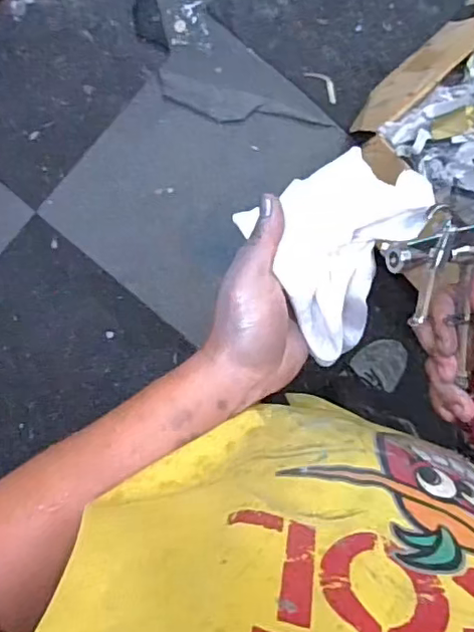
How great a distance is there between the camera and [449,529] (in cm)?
30.2

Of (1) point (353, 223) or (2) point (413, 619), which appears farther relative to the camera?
(1) point (353, 223)

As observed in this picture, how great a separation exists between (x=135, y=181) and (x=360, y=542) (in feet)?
3.85

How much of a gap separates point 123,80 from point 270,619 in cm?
132.7

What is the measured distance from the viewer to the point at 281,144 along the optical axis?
4.213ft

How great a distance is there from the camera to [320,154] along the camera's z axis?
1.30 meters

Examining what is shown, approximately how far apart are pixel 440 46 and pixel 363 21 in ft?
0.73

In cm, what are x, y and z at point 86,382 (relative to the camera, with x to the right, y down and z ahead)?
(-35.3, 15.2, 133.9)

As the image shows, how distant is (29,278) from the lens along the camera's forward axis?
1342mm

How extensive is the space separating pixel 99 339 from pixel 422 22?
1.09 meters

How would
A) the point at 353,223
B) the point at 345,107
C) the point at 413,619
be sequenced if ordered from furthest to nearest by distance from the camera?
the point at 345,107, the point at 353,223, the point at 413,619

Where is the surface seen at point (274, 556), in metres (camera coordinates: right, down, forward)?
(0.016, 0.105, 0.261)

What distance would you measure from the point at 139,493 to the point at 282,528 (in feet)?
0.32

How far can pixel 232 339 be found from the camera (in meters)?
0.37

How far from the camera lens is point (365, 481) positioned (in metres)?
0.32

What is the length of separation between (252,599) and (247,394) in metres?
0.17

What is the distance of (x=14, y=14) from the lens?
1.30 meters

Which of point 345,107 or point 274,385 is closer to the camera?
point 274,385

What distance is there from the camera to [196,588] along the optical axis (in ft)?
0.78

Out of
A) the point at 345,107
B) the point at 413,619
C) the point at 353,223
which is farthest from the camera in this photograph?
the point at 345,107

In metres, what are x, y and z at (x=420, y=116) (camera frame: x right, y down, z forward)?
(0.361, -0.398, 1.131)

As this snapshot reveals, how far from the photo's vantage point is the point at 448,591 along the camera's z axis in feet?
0.85
